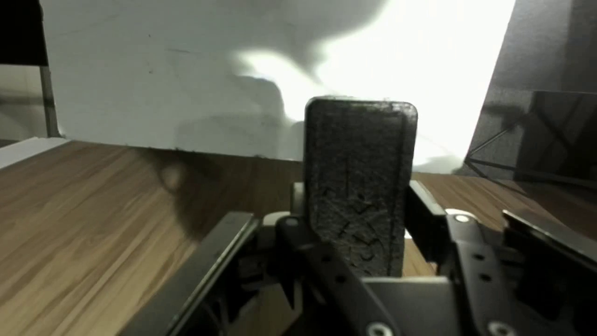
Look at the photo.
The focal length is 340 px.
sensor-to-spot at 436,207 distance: 13.6cm
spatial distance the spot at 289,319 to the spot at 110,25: 43.2cm
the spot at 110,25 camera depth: 22.4cm
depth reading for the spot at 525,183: 119.3cm
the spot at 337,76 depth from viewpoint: 23.1cm
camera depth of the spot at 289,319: 50.0cm
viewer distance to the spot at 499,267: 9.3cm
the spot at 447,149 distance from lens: 24.1cm
